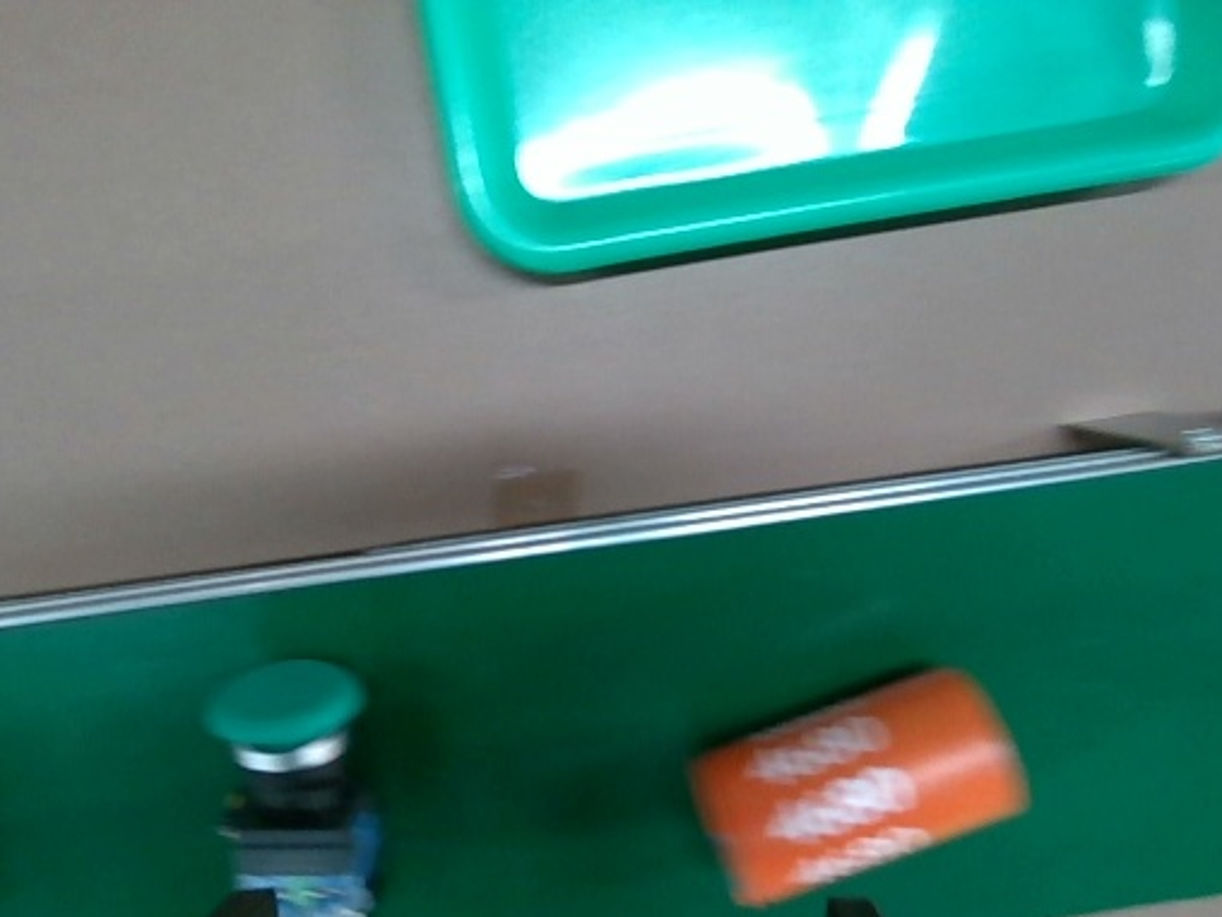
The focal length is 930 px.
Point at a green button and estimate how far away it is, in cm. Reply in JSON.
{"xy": [289, 771], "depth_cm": 25.7}
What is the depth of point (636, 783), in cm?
28.5
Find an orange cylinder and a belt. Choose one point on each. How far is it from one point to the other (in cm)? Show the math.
Orange cylinder: pixel (859, 781), depth ≈ 26.1 cm
Belt: pixel (568, 699), depth ≈ 27.6 cm
Gap across the image ≈ 8.5 cm
Depth gap = 27.6 - 26.1 = 1.5 cm
Straight-line distance = √(gap across the image² + depth gap²) = √(8.5² + 1.5²) = 8.6 cm
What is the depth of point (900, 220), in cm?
30.8
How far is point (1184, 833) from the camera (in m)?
0.299
